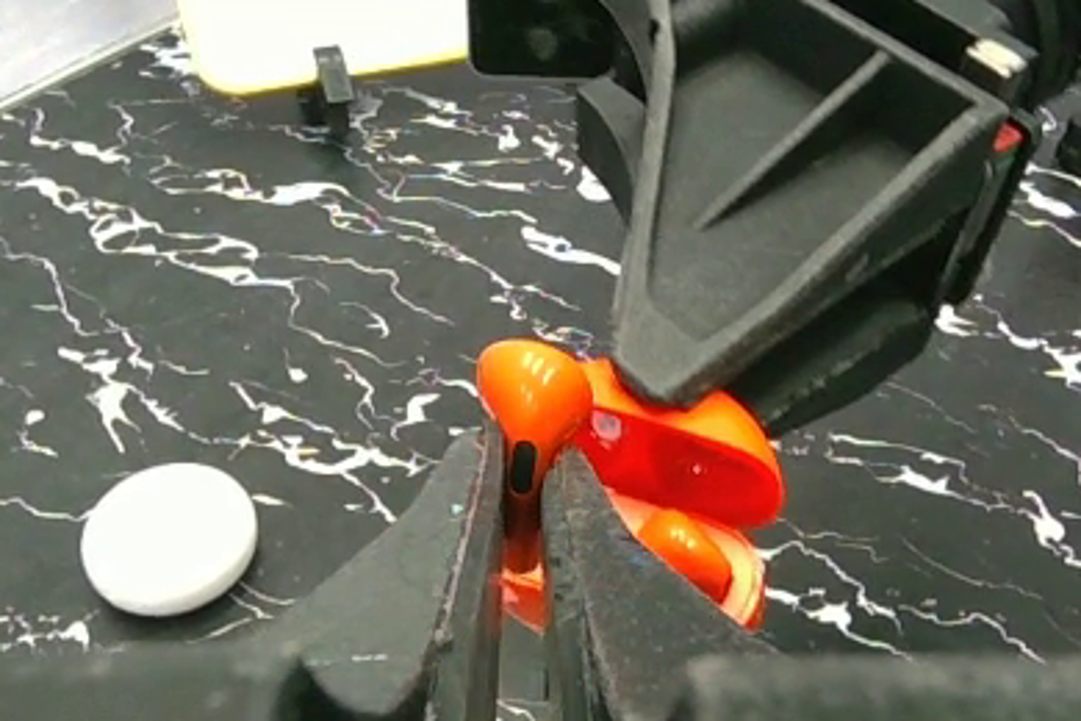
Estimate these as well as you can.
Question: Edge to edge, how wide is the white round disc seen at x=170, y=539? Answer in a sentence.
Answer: The width of the white round disc seen at x=170, y=539 is 0.050 m.

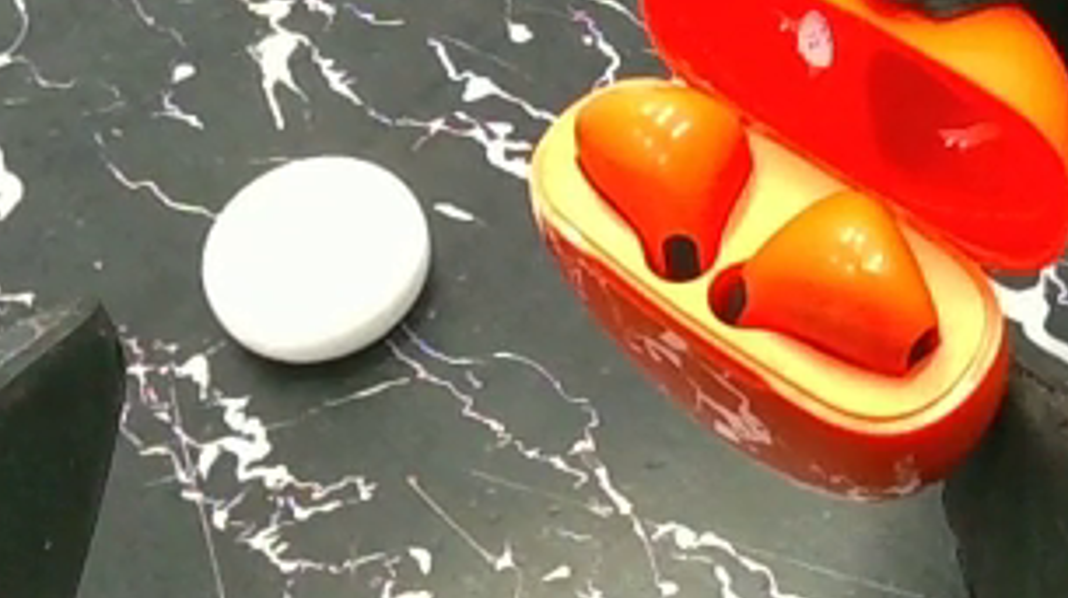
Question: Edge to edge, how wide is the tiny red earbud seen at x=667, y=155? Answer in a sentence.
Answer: The width of the tiny red earbud seen at x=667, y=155 is 0.014 m.

